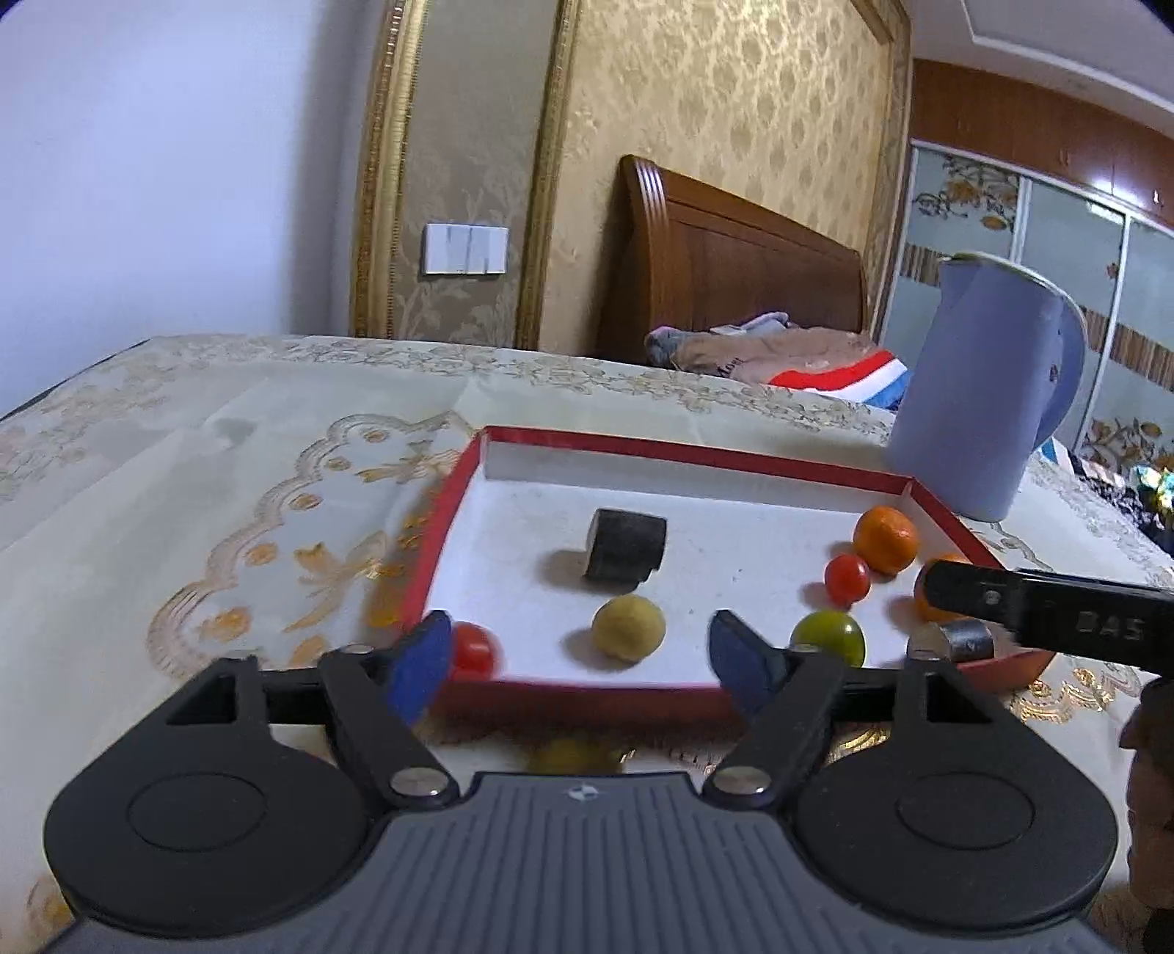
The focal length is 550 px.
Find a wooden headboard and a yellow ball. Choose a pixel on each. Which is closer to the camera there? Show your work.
Wooden headboard: pixel (706, 256), depth ≈ 132.3 cm
Yellow ball: pixel (629, 624), depth ≈ 21.1 cm
Compare the depths: 21.1 < 132.3
Closer: yellow ball
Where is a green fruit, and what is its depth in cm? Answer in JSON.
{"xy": [829, 630], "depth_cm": 20.4}
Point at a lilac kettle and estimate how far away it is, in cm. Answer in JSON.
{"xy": [1000, 362], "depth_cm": 36.3}
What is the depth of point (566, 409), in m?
0.476
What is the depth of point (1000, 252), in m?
2.454
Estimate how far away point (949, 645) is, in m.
0.197
